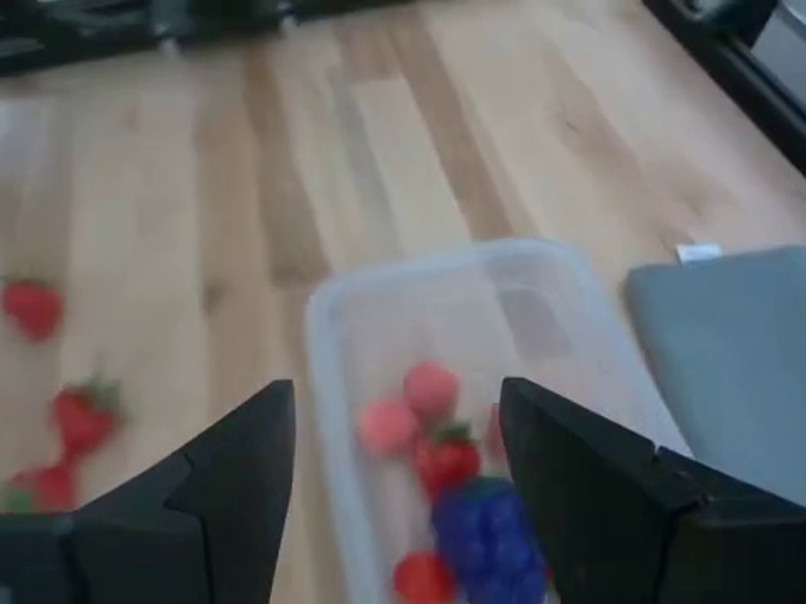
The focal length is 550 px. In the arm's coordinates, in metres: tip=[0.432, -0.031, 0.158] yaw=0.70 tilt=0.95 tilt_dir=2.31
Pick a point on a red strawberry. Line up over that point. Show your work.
Red strawberry: pixel (31, 301)
Spot straight below the gripper: (391, 552)
Offset right in the image ≈ -0.207 m
Offset up in the image ≈ 0.133 m
Image right, in the arm's axes = (cos(yaw), sin(yaw)) = (cos(0.70), sin(0.70)) = (0.765, 0.644)
Image up, in the arm's axes = (-sin(yaw), cos(yaw)) = (-0.644, 0.765)
Move = offset right × image right + offset up × image up = -0.207 × (0.765, 0.644) + 0.133 × (-0.644, 0.765) = (-0.244, -0.032) m
Target = tip + move = (0.432, -0.031) + (-0.244, -0.032) = (0.188, -0.063) m
Distance to move = √((-0.244)² + (-0.032)²) = 0.246 m
Lined up before moving (within 0.02 m)? 0.246 ≥ 0.02, so no
